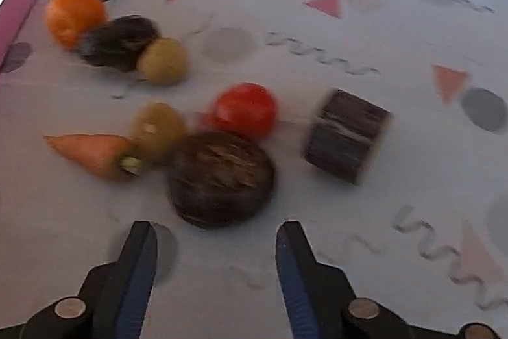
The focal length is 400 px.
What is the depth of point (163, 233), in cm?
16.8
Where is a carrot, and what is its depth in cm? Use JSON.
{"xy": [110, 158], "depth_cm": 17.4}
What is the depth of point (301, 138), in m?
0.187
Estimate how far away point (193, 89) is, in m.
0.218
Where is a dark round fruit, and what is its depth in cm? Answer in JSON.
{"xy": [222, 175], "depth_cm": 15.8}
